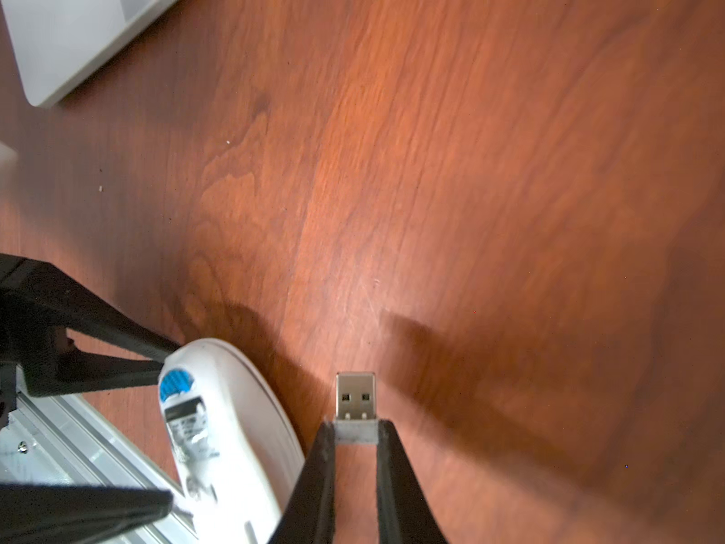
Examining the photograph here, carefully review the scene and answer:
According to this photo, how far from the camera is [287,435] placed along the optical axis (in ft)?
0.40

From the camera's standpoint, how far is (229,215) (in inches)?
5.50

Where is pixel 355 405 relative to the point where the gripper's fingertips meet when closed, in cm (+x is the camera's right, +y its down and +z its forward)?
(-0.3, -1.0, 0.1)

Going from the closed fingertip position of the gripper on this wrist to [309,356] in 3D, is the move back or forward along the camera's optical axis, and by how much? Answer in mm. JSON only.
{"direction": "forward", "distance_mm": 36}

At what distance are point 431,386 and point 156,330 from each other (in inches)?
6.02

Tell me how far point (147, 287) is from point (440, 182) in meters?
0.17

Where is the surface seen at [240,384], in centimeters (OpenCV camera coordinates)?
(-4.8, 4.1, 12.0)

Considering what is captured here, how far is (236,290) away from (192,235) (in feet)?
0.12

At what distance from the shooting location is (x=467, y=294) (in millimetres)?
103

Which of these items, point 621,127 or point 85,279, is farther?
point 85,279

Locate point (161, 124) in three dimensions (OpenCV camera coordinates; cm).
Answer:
(-9.9, -6.7, 14.9)

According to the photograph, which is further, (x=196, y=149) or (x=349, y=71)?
(x=196, y=149)

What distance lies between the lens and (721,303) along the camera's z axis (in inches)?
3.10

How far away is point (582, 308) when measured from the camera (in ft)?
0.30

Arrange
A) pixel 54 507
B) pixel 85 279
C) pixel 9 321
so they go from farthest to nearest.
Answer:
pixel 85 279
pixel 9 321
pixel 54 507

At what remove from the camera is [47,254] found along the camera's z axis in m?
0.21

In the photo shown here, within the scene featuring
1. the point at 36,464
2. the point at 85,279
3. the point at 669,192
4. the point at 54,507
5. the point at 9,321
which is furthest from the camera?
the point at 36,464

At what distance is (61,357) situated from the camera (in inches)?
5.73

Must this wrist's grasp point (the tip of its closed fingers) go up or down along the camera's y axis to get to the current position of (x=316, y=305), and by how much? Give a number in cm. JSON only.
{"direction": "up", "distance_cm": 3.7}

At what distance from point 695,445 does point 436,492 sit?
0.08 metres

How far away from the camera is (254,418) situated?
0.383ft

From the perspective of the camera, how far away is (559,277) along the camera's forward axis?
3.61 inches

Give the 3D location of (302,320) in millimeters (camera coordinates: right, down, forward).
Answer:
(-26, 19, 131)

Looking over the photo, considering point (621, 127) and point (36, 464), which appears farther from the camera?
point (36, 464)

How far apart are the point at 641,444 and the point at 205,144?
191mm

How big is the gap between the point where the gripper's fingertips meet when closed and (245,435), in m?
0.05

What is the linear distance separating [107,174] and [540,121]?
0.21 meters
